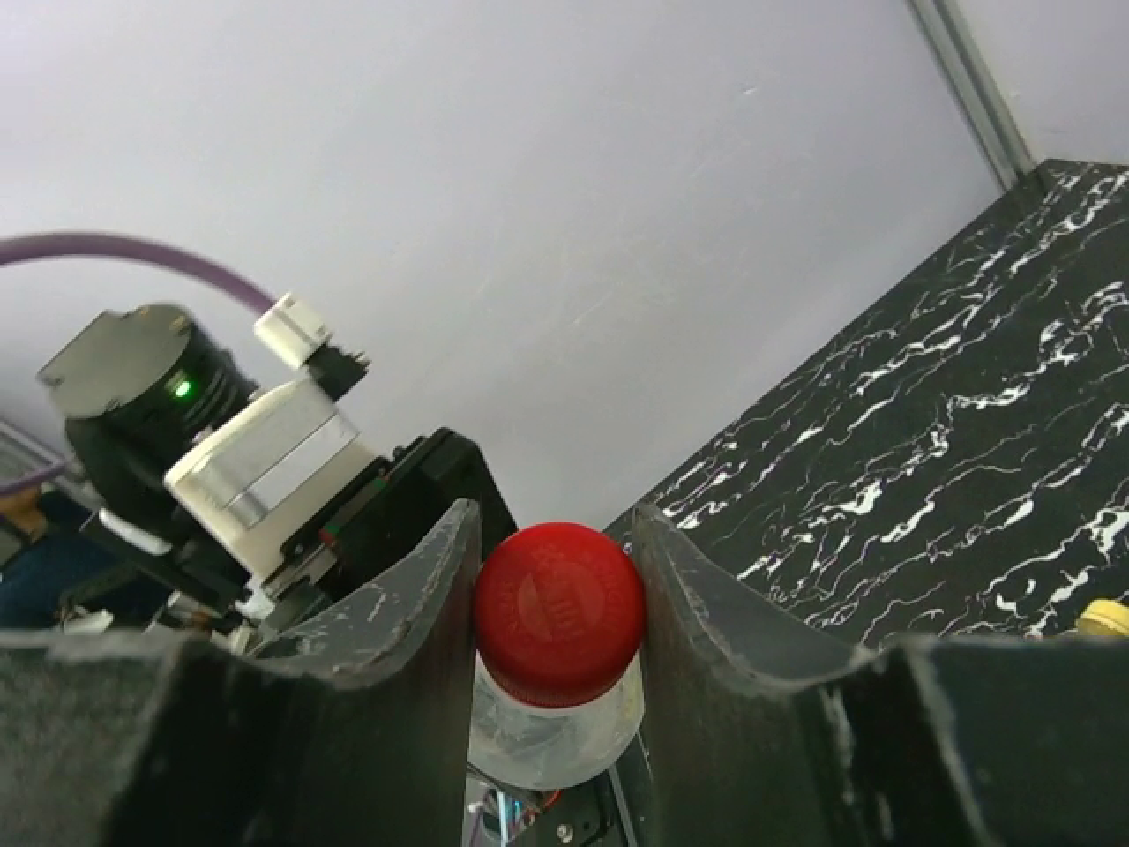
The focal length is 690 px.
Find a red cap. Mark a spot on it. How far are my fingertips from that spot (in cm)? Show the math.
Where the fingertips would meet: at (563, 521), depth ~ 14.9 cm
Red cap: at (558, 592), depth ~ 11.9 cm
Forward = object depth - fingertip depth = 11.9 - 14.9 = -3.0 cm
Right of the fingertips ~ 0.0 cm
Down from the fingertips ~ 0.8 cm
Total distance = sqrt(forward**2 + right**2 + down**2) = sqrt((-3.0)**2 + 0.0**2 + 0.8**2) = 3.1 cm
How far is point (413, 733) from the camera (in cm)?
7.7
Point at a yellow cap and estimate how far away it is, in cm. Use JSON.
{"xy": [1103, 618], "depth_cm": 40.3}
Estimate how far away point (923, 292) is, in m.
0.760
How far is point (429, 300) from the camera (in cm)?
77.5
